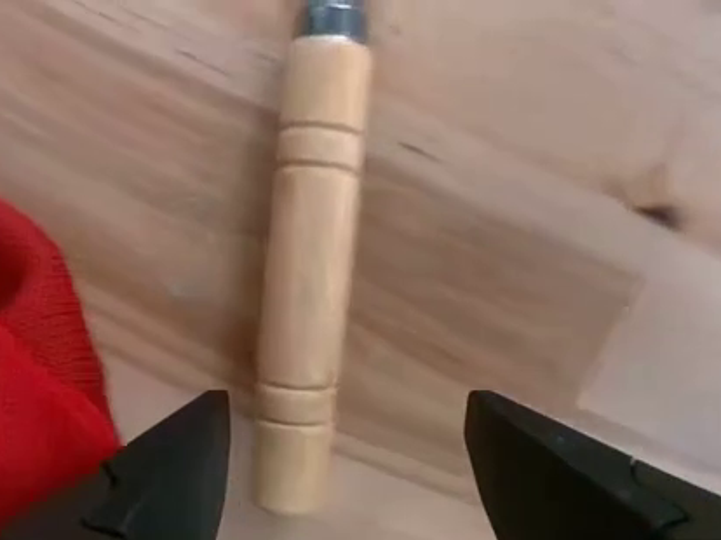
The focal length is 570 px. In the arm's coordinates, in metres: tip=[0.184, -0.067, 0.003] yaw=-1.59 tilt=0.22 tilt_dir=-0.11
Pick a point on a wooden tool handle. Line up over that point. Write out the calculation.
Wooden tool handle: at (309, 277)
Where the gripper would land: (348, 379)
Error right in the image ~ -0.010 m
Error up in the image ~ 0.025 m
Image right, in the arm's axes = (cos(yaw), sin(yaw)) = (cos(-1.59), sin(-1.59)) = (-0.019, -1.000)
Image up, in the arm's axes = (-sin(yaw), cos(yaw)) = (1.000, -0.019)
Move = error right * image right + error up * image up = -0.010 * (-0.019, -1.000) + 0.025 * (1.000, -0.019) = (0.025, 0.010) m
Target = tip + move = (0.184, -0.067) + (0.025, 0.010) = (0.209, -0.057) m
Distance to move = sqrt(0.025**2 + 0.010**2) = 0.027 m
Already lined up (within 0.02 m)? 0.027 >= 0.02, so no
